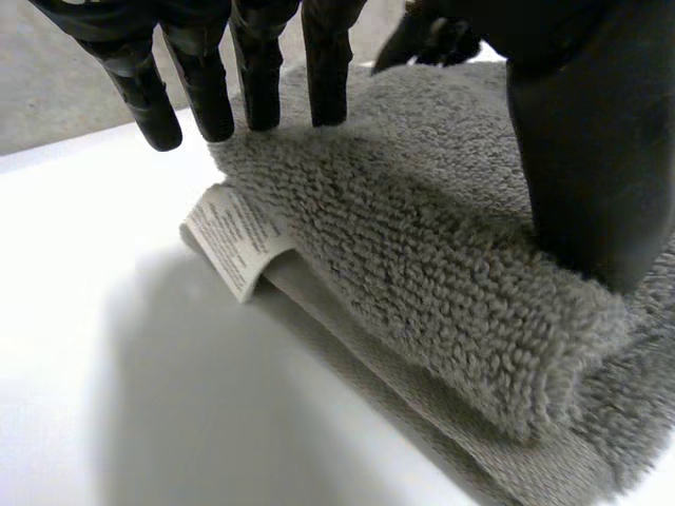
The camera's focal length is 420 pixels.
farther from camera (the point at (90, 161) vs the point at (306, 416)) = point at (90, 161)
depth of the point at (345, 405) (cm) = 20.0
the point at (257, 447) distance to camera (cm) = 18.2
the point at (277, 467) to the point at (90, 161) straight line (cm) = 37.1
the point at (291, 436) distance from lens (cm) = 18.7
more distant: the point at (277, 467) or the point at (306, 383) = point at (306, 383)
